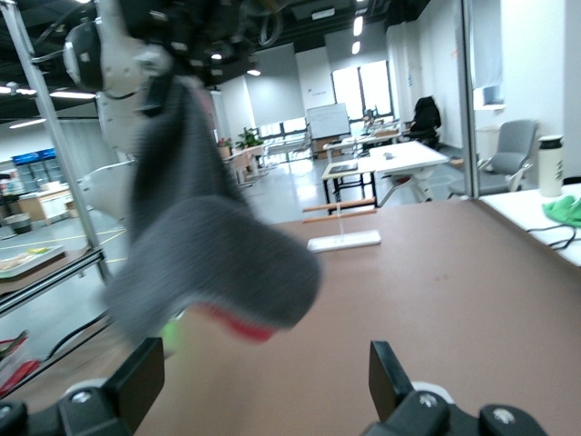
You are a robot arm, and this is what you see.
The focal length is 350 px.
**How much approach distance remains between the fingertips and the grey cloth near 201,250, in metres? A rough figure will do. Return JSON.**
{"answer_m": 0.04}

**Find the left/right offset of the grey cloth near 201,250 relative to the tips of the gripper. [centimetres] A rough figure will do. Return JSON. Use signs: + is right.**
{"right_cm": -4}

